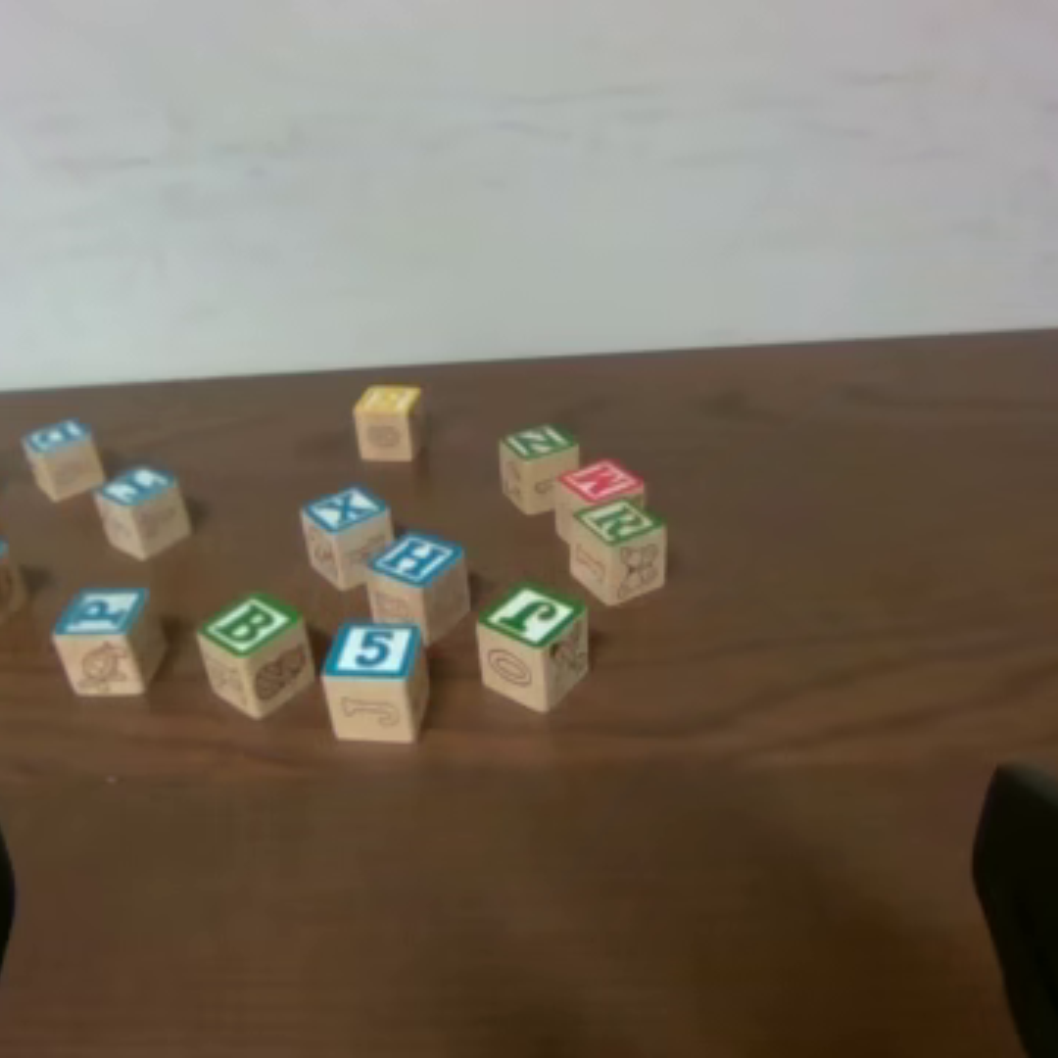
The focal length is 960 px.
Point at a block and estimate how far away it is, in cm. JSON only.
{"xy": [533, 630], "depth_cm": 33.8}
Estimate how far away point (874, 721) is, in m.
0.327
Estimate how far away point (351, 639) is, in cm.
34.1
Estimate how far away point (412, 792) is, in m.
0.319
